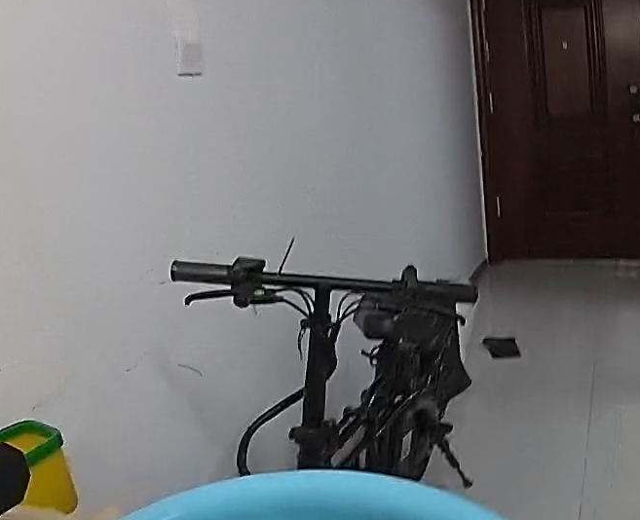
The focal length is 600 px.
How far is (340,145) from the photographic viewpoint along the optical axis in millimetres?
2038

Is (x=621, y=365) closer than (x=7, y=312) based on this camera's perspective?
No

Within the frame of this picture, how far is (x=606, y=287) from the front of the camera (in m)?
3.325

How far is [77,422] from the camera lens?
0.997m

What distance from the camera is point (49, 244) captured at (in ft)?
3.190

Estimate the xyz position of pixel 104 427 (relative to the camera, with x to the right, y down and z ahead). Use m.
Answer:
(-0.418, 0.292, 1.054)

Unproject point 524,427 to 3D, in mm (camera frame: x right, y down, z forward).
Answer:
(709, 584, 1947)

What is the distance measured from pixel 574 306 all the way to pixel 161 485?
8.488 feet

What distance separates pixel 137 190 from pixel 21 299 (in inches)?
13.86

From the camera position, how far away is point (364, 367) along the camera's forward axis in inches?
85.75

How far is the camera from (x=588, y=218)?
147.70 inches

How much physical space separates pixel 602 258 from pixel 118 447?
140.72 inches

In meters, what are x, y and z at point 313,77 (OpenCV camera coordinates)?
(-0.041, -0.576, 1.841)

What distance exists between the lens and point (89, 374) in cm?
103.7

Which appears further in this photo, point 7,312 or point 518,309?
point 518,309

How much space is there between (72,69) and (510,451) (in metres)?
1.668

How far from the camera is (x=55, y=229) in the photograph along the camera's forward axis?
0.985 metres

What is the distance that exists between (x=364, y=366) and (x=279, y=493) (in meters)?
1.923

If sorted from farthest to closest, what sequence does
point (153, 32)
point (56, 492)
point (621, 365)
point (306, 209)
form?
point (621, 365)
point (306, 209)
point (153, 32)
point (56, 492)

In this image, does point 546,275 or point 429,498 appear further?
point 546,275

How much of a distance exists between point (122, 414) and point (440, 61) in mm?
2634

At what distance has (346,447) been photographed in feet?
3.705

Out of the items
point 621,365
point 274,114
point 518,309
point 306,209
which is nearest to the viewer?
point 274,114
